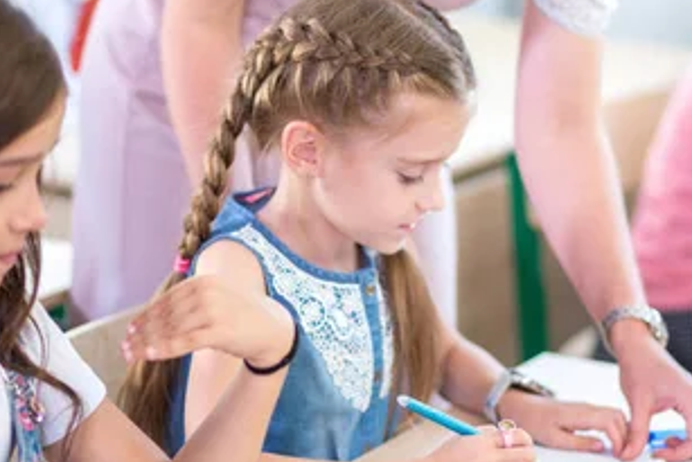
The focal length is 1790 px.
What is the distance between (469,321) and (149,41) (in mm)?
1268

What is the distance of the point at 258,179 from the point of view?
1.84 meters

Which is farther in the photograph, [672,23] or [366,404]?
[672,23]

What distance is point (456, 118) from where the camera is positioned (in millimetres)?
1603

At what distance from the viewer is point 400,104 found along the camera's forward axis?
1.58 meters

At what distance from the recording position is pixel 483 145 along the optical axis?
118 inches

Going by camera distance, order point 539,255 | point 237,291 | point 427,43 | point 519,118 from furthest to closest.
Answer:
point 539,255, point 519,118, point 427,43, point 237,291

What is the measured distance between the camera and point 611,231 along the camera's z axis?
184cm

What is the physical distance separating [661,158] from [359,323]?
4.02 ft

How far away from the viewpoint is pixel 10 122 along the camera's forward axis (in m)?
1.16

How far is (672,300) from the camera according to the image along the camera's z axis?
9.05ft

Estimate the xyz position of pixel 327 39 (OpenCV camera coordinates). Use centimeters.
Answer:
(-2, -17, 160)

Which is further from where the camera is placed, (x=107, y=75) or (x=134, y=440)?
(x=107, y=75)

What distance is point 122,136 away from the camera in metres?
1.98

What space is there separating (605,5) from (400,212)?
41 centimetres

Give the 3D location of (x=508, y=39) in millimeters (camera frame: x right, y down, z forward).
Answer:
(345, -407, 3787)

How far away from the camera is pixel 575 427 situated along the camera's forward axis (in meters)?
1.67

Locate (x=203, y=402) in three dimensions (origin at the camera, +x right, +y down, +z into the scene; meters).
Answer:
(-0.12, 0.15, 1.53)

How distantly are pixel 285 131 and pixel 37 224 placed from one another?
0.44m

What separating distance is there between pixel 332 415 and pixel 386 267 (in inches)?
6.7

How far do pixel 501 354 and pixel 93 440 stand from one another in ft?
6.28

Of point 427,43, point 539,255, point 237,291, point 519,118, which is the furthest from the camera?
point 539,255

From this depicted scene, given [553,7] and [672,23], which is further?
[672,23]
